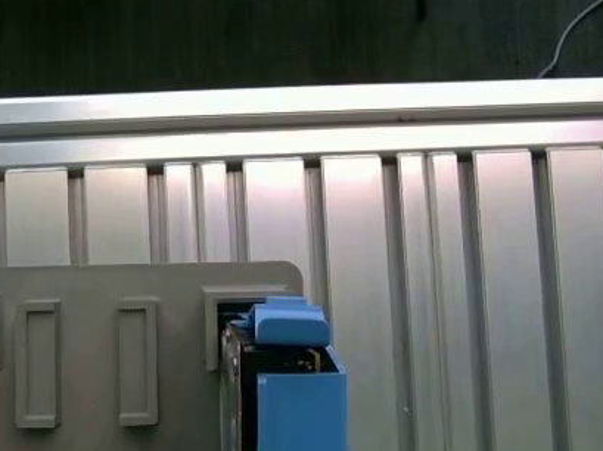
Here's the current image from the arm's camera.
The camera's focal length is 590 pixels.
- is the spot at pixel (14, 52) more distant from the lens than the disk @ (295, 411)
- yes
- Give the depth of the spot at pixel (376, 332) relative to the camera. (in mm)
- 296 mm
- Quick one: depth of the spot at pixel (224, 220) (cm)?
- 29.1 cm
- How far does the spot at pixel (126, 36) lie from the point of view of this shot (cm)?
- 111.7 cm
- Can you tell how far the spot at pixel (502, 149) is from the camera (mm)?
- 317 mm
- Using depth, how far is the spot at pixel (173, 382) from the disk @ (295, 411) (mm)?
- 156 mm
